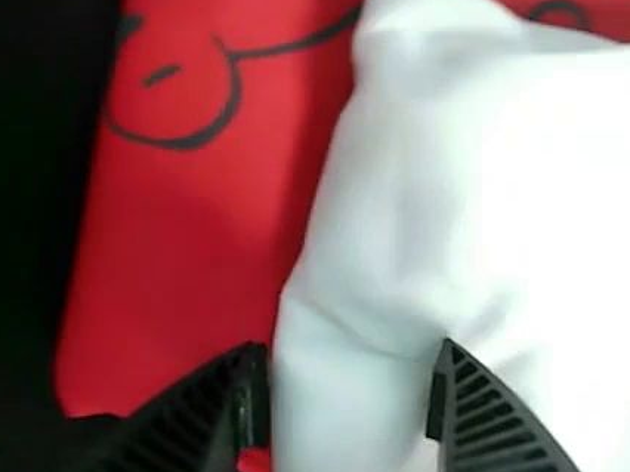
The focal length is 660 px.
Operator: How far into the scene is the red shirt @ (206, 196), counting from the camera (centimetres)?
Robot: 14.3
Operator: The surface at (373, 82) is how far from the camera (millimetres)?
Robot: 132
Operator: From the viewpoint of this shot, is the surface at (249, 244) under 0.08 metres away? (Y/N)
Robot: N
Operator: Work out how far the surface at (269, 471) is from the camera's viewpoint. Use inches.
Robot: 5.8
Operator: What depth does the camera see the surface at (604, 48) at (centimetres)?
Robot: 13.8
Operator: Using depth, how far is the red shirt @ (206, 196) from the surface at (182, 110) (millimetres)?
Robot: 19
